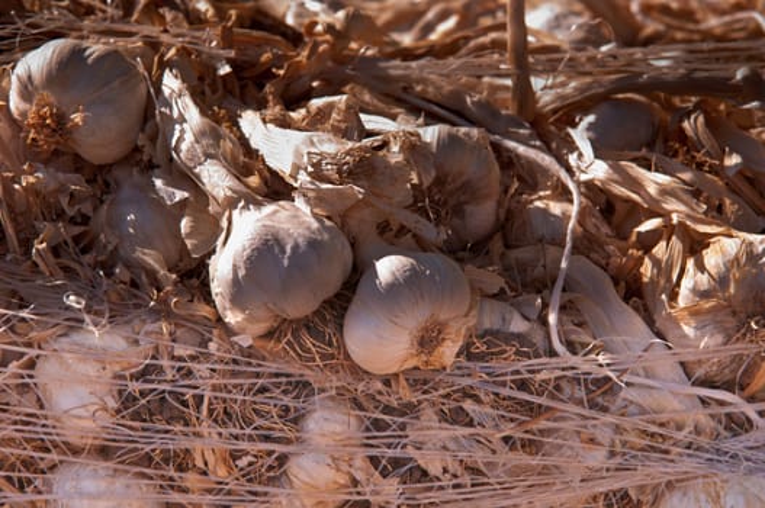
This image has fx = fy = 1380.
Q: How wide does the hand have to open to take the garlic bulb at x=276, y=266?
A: About 5.3 centimetres
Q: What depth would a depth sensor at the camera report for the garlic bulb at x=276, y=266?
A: About 50.1 centimetres
